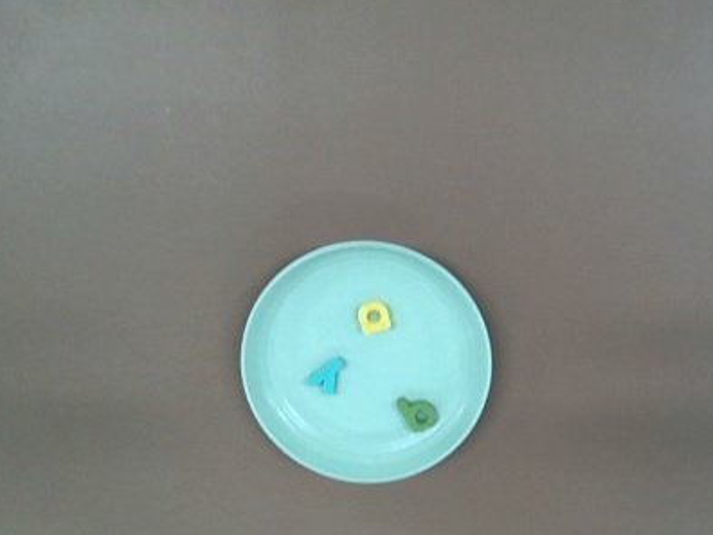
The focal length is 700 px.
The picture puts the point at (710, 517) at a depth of 0.565 m.
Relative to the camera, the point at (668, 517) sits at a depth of 0.568 m.
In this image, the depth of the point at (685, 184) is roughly 0.525 m.
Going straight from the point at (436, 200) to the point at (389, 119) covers 0.071 m.
